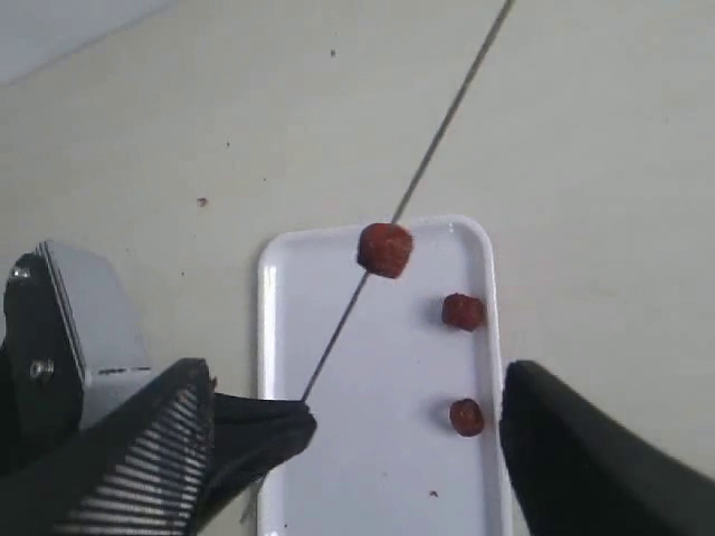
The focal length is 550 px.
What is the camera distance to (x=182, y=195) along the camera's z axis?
52.1 cm

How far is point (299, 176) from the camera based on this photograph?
0.471 m

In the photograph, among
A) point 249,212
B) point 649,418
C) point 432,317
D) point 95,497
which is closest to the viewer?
point 95,497

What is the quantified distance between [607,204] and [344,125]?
0.211m

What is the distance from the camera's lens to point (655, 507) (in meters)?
0.067

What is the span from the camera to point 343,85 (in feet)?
1.519

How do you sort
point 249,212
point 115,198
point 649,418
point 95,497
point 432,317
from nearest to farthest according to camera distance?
point 95,497
point 649,418
point 432,317
point 249,212
point 115,198

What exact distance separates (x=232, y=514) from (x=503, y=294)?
283mm

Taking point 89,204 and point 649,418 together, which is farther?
point 89,204

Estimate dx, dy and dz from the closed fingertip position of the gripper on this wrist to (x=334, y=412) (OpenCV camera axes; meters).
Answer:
(-0.016, 0.097, 0.309)

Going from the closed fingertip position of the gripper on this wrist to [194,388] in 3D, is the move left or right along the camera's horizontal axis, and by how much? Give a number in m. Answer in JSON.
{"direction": "left", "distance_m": 0.030}

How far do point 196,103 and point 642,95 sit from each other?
379 millimetres

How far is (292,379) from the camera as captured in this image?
44.7 cm

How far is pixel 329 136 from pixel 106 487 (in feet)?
1.344

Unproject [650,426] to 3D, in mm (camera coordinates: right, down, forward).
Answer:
(184, 112, 347)

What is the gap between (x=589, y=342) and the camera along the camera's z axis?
36.6 cm

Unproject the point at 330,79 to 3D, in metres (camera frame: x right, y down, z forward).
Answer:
(-0.022, -0.142, 0.469)

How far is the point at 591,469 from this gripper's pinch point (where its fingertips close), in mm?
52

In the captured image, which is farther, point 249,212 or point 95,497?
point 249,212

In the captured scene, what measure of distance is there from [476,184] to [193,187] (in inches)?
10.42

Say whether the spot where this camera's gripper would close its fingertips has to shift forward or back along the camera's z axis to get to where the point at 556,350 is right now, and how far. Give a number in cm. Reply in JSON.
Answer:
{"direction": "forward", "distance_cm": 25.3}

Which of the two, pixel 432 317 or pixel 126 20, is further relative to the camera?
pixel 126 20

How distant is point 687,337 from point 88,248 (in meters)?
0.525

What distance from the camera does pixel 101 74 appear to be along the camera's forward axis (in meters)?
0.584

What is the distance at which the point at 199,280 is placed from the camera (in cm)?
50.1

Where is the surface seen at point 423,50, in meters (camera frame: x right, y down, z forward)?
(0.054, -0.155, 0.436)

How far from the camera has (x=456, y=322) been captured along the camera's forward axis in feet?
1.251
